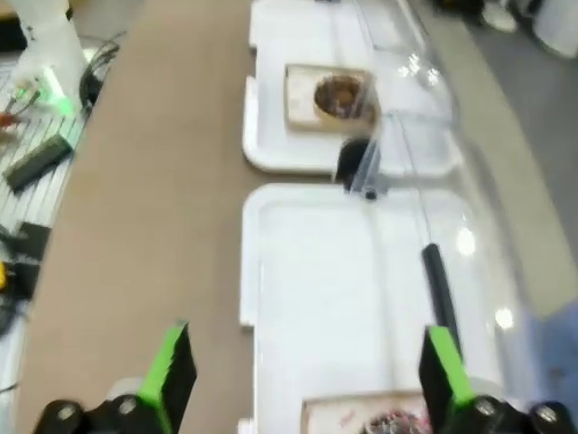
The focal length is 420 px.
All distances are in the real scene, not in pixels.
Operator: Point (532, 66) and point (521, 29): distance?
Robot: roughly 57.2 centimetres
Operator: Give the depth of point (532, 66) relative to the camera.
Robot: roughly 243.6 centimetres
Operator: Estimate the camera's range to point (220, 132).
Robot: roughly 59.0 centimetres
